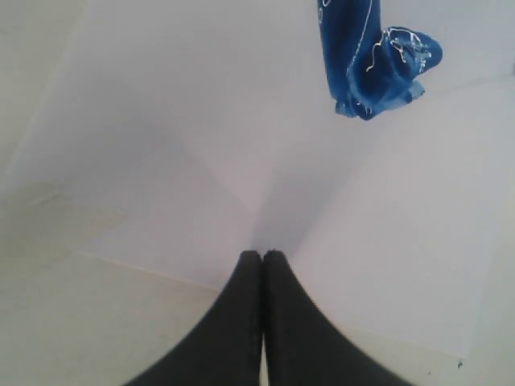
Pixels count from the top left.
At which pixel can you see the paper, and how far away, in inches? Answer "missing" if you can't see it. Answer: (200, 160), 5 inches
